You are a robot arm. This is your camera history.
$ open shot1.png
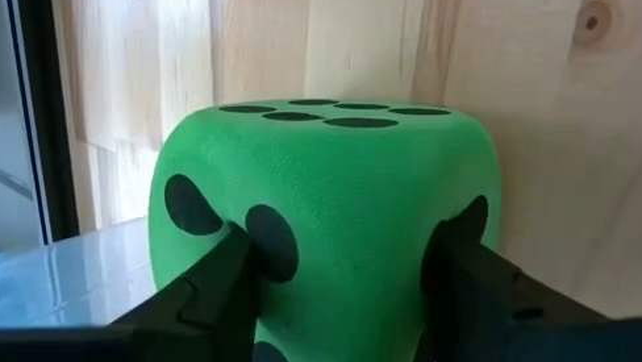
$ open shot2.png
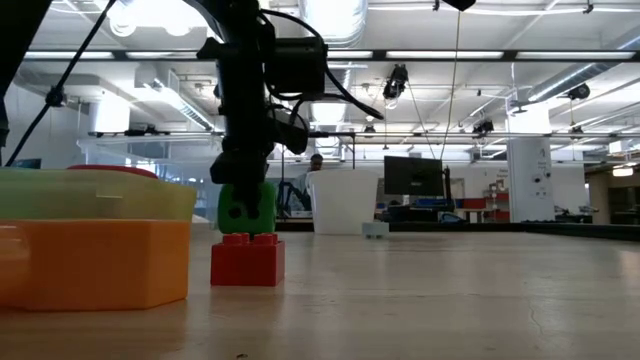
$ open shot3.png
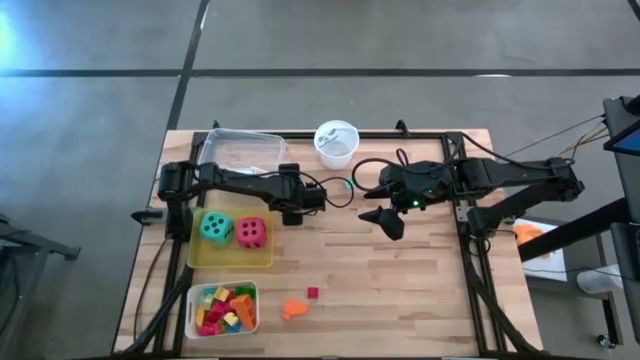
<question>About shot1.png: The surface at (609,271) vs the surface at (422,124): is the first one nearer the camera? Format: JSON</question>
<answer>{"result": false}</answer>
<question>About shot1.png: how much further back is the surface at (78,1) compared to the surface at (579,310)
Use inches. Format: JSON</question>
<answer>{"result_in": 5.2}</answer>
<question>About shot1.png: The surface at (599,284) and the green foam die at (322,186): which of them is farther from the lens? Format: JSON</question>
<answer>{"result": "surface at (599,284)"}</answer>
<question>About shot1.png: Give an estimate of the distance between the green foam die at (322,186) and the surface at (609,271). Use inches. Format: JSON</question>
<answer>{"result_in": 3.7}</answer>
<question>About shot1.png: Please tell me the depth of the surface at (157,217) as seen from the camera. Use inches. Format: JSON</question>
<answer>{"result_in": 4.4}</answer>
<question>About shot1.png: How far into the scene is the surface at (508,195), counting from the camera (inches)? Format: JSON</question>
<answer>{"result_in": 5.1}</answer>
